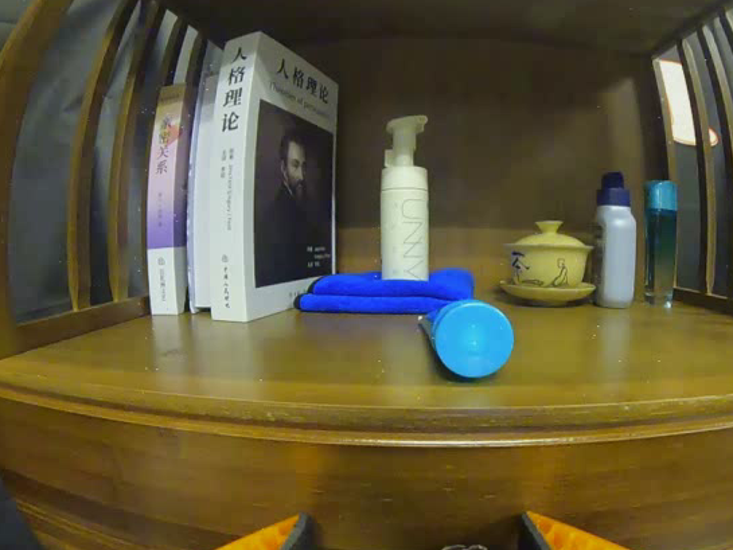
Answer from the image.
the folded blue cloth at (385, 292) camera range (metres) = 0.343
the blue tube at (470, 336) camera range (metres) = 0.161
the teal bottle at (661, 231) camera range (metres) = 0.367
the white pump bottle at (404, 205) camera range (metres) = 0.386
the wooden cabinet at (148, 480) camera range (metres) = 0.142
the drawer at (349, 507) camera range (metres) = 0.130
